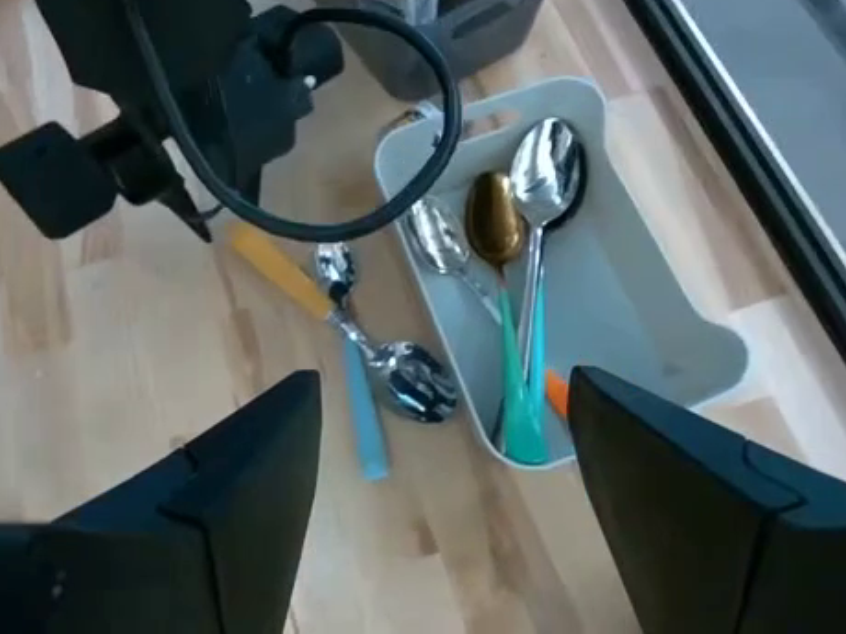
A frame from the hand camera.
If the robot picked up the light grey plastic cutlery tray at [626, 322], it would carry it to the blue-handled spoon at [361, 386] by moving it to the left in the frame.
Taking the blue-handled spoon at [361, 386] as reference, the teal handle at [515, 366] appears on the right side in the photo.
